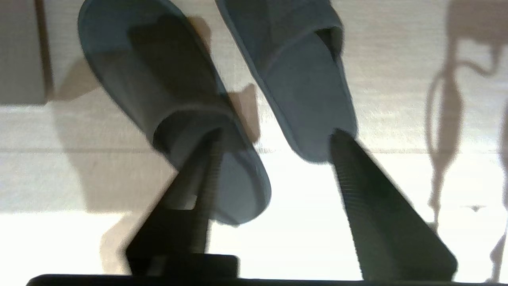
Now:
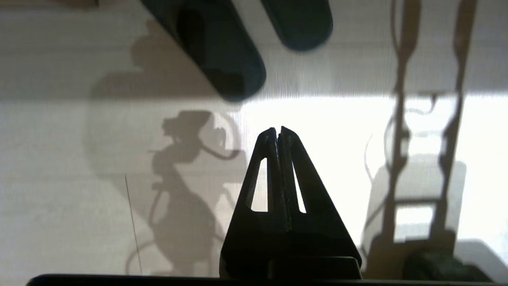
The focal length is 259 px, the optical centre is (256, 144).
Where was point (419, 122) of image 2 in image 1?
[464, 239]
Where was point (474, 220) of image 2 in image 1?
out of view
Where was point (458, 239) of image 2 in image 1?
out of view
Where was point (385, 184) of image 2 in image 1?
out of view
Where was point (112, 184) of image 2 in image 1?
out of view
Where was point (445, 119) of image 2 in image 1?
[497, 236]
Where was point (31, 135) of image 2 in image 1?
out of view
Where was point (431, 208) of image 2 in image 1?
out of view
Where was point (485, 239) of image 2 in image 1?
out of view
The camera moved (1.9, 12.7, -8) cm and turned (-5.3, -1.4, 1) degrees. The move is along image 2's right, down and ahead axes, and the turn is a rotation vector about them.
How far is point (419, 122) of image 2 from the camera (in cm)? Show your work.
Same point in image 1: (464, 239)
Lens distortion: small
Without the rotation = (464, 239) rotated by (5.3, 1.4, -1) degrees = (470, 211)
Parallax in y = 211 − 122 = 89 px
Pixels from centre = 211 − 144 = 67 px
Depth = (focal length × move down − pixels from centre × move ahead) ÷ parallax = (259 × 12.7 − 67 × (-8)) ÷ 89 = (3289.3 − (-536)) ÷ 89 = 3825.3 ÷ 89 = 43.0 cm
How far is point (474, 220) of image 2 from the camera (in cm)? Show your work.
Same point in image 1: out of view, so can't triangulate
Estimated depth ≈ 48.0 cm
